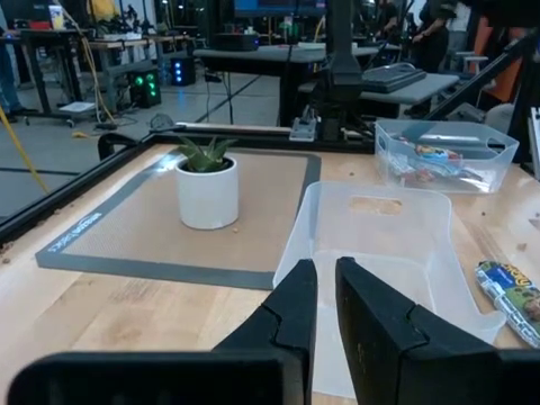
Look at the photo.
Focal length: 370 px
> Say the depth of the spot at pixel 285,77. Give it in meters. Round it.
Approximately 1.11 meters
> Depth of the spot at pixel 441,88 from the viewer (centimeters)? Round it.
Approximately 112 centimeters
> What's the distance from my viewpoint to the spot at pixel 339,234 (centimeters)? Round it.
Approximately 40 centimeters
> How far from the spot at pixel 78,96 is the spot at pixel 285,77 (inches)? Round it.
Approximately 137 inches
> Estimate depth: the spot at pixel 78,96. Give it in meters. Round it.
Approximately 3.86 meters
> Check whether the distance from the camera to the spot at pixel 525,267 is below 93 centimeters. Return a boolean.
True
